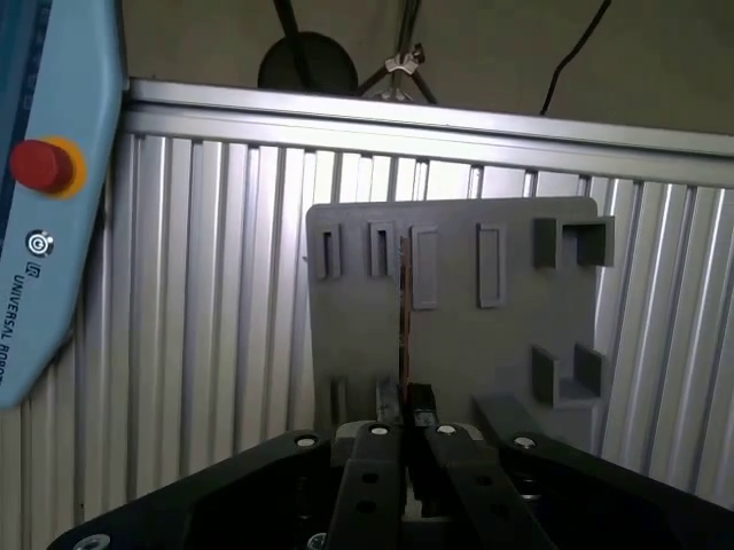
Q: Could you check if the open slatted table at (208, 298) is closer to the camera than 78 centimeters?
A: yes
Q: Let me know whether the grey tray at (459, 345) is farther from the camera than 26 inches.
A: no
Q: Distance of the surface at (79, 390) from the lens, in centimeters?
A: Estimated at 33.9 centimeters.
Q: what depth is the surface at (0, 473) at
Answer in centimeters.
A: The surface at (0, 473) sits about 34.2 centimeters away.
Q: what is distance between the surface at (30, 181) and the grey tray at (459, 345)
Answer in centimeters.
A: 29.1 centimeters
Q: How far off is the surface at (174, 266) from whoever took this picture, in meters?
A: Its depth is about 0.326 meters.
